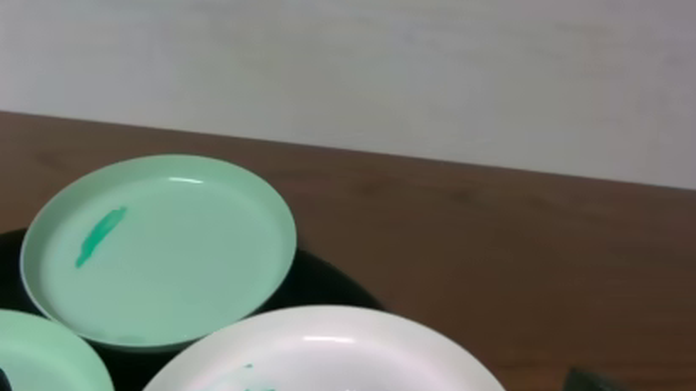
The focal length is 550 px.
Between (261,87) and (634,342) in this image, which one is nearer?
(634,342)

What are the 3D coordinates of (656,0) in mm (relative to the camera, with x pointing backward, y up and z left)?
(-521, 169, -266)

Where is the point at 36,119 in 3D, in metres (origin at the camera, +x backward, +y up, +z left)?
(-0.600, 0.089, 0.362)

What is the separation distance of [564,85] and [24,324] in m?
0.506

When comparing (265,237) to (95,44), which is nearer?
(265,237)

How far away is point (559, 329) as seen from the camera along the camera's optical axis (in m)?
0.381

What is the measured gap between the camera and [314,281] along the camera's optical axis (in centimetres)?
36.5

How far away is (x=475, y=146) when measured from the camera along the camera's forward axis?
0.595m

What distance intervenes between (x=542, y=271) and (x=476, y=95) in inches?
8.10

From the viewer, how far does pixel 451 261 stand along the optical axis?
0.439 meters

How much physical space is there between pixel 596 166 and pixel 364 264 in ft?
1.009

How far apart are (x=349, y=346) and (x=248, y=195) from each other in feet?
0.511

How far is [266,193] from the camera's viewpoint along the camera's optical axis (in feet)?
1.329

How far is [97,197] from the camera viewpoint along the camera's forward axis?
0.394 metres

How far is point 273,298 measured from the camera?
0.349 m

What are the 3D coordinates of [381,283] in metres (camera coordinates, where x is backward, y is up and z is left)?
(-0.402, -0.064, -0.023)

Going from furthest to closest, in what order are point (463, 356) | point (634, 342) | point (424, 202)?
point (424, 202) → point (634, 342) → point (463, 356)

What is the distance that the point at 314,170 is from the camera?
0.555m

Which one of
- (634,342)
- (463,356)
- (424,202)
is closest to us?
(463,356)

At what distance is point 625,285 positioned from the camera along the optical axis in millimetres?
435

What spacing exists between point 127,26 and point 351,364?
1.433 ft

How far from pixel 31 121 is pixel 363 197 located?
395 millimetres

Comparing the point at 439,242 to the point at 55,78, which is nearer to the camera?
the point at 439,242
